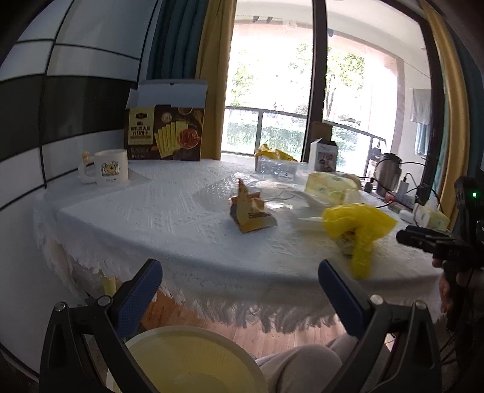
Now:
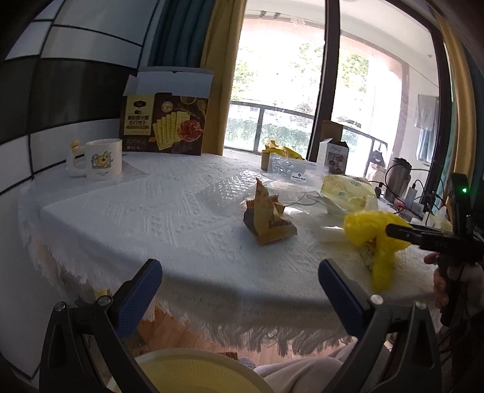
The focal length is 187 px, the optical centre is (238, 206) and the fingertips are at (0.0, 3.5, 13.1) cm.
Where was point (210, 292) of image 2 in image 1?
[197, 268]
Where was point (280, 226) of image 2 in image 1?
[259, 217]
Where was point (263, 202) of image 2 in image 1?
[243, 197]
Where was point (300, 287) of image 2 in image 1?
[272, 265]
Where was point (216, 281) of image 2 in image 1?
[202, 259]
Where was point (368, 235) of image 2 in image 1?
[346, 227]
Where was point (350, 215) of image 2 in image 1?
[328, 208]
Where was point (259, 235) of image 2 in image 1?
[241, 225]
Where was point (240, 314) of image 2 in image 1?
[222, 287]
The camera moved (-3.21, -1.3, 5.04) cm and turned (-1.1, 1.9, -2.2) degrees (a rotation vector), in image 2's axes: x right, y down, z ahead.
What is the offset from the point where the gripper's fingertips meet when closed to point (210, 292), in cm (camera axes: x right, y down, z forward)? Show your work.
In image 1: (197, 268)
Lens distortion: too large to triangulate
Depth ≈ 16.4 cm
Right of the camera ≈ -2.7 cm
Down from the camera ≈ 8.3 cm
Offset = (right, down, depth) - fingertips = (-2.7, 8.3, 16.4) - (0.0, 3.5, 13.1) = (-2.7, 4.8, 3.3) cm
Between the fingers? no
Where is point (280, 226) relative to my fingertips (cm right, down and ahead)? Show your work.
In image 1: (259, 217)
Lens distortion: small
Corrected for the turn = (259, 217) rotated by (1.1, -1.9, 2.2) degrees = (252, 214)
Disparity in x = 252 - 280 = -28 px
Pixels from centre = 252 - 238 = 14 px
Depth = (focal length * move right - pixels from centre * move ahead) / disparity = (187 * (-3.21) - 14 * 5.04) / (-28) = (-600.27 - 70.56) / (-28) = -670.83 / (-28) = 24.0 cm
Right of the camera ≈ 5.5 cm
Down from the camera ≈ 2.7 cm
Offset = (right, down, depth) - fingertips = (5.5, 2.7, 24.0) - (0.0, 3.5, 13.1) = (5.5, -0.8, 10.9) cm
Between the fingers? no
